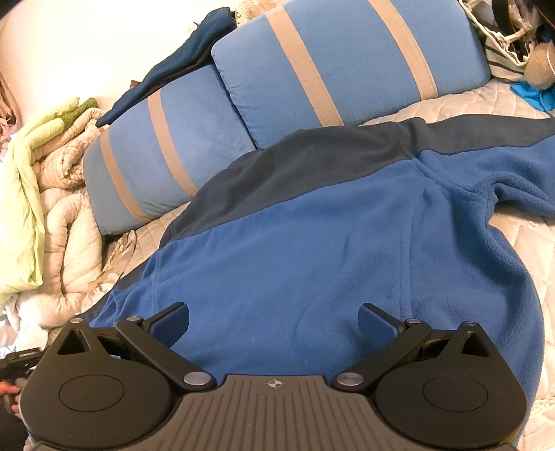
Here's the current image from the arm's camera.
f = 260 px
the dark garment at (180,59) depth (from camera) (centimetres): 49.5
line length the surface at (329,366) to the fleece at (312,250) (centimetres): 13.3
the fleece at (312,250) distance from lens (centimetres): 27.5
the surface at (472,304) depth estimate (centimetres): 13.8
the surface at (253,130)/the surface at (479,198) farther from lens: surface at (253,130)
which nearer the surface at (381,223) or the surface at (329,366): surface at (329,366)
depth to the surface at (105,224) (centimetres): 69.4
